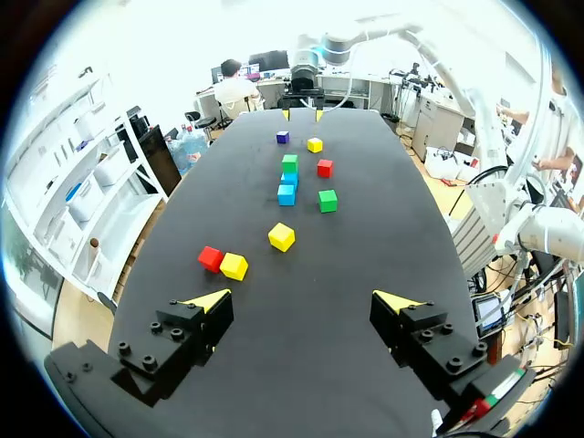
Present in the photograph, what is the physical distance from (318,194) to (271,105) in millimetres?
2976

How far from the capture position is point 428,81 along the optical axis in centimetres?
137.1

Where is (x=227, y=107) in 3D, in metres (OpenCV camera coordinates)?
(-0.843, -1.339, 1.807)

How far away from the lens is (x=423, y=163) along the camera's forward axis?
1.836m

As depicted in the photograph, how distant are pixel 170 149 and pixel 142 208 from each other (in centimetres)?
71.8

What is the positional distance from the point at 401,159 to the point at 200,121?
248.8cm

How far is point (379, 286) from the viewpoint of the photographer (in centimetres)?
26.5

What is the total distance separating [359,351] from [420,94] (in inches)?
97.98

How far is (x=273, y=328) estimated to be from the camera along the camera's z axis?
23.5 centimetres

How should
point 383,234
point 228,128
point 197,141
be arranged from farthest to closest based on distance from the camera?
1. point 197,141
2. point 228,128
3. point 383,234

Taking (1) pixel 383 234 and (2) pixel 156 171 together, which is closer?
(1) pixel 383 234

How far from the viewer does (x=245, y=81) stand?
169.1cm

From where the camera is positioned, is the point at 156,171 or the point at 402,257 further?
the point at 156,171

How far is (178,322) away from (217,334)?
0.090ft

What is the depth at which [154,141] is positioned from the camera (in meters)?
1.303

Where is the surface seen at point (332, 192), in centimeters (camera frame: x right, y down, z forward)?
(6.1, -5.8, 36.3)

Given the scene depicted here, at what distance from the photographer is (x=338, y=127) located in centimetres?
64.3

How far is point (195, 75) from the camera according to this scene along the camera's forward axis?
79.31 inches

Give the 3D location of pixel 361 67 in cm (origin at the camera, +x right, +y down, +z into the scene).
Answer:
(88.6, -227.2, 199.8)

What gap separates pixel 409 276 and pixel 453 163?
202.5 centimetres

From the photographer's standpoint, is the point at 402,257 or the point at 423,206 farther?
the point at 423,206

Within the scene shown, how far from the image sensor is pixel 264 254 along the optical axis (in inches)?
12.44

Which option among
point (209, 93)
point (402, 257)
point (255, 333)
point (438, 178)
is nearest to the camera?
point (255, 333)
